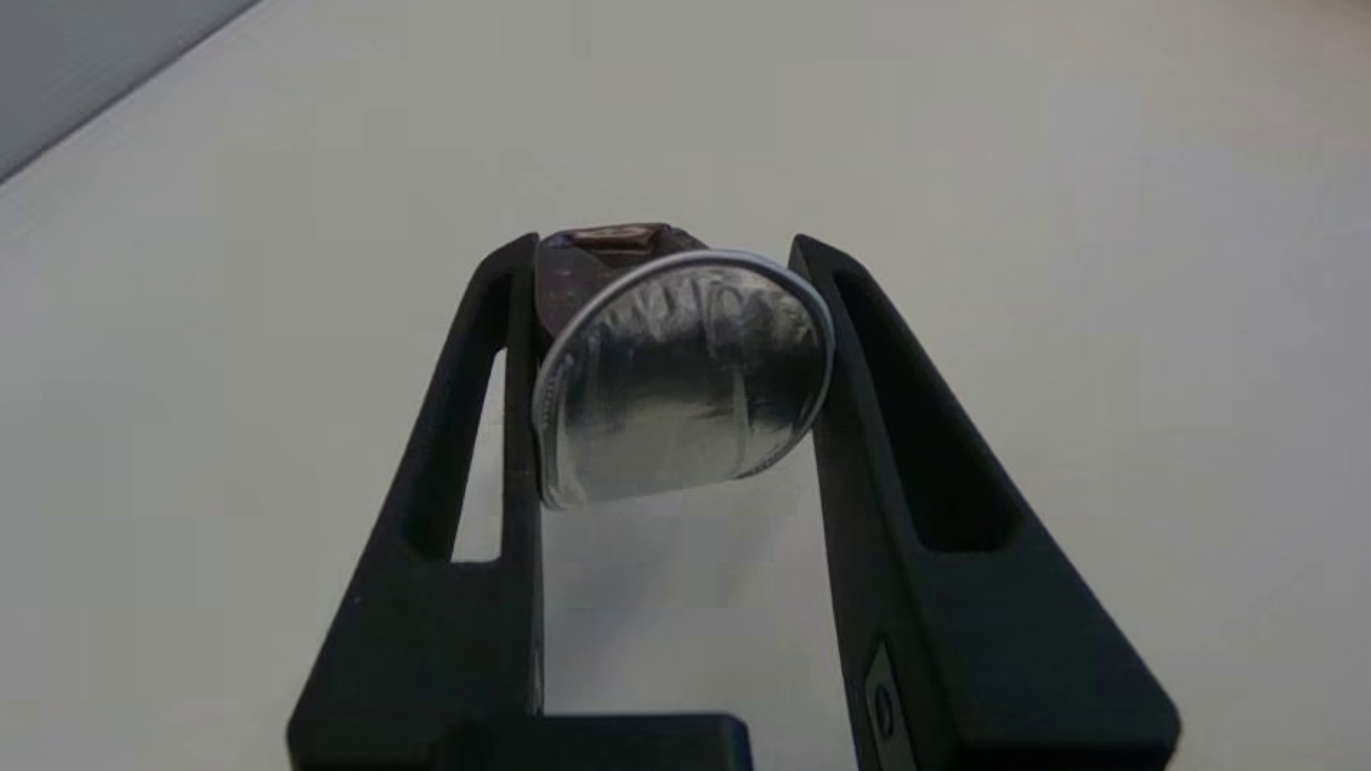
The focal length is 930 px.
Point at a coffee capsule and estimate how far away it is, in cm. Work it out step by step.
Pixel: (681, 379)
Endpoints: (534, 396), (834, 343)
Span in the image = sqrt((834 - 534)^2 + (396 - 343)^2) = 305 px
Physical span: about 3.2 cm
Depth = focal length * physical span / span in the image = 930 * 3.2 / 305 = 9.8 cm
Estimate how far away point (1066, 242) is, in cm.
18.2
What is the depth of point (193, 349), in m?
0.17
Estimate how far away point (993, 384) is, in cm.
16.7
